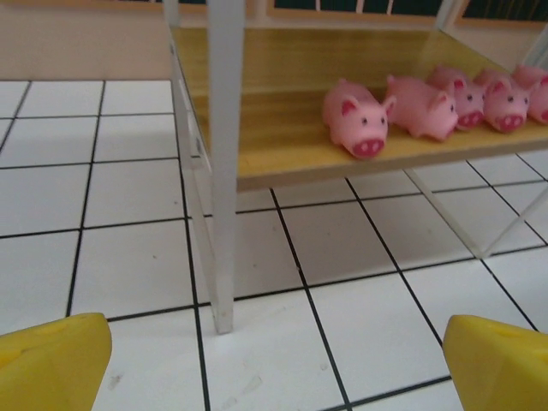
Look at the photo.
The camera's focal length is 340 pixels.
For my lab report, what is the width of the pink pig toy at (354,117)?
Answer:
About 3.8 cm
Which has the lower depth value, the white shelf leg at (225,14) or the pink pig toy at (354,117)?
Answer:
The white shelf leg
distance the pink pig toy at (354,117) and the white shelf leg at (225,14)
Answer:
About 9.0 cm
